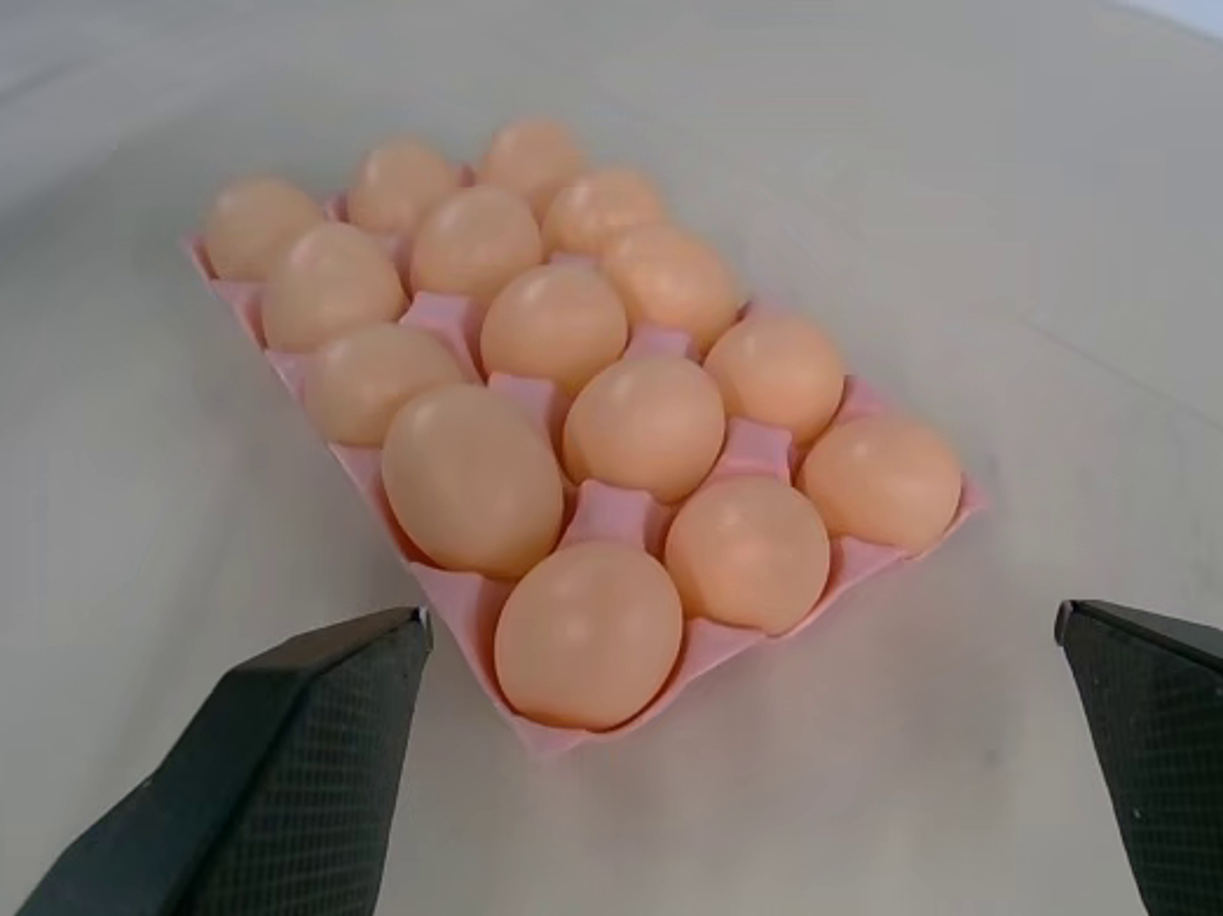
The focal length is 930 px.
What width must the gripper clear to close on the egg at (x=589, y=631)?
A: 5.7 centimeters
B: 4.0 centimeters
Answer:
B
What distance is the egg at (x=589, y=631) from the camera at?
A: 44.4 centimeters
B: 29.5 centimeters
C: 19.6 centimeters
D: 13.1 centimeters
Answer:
C
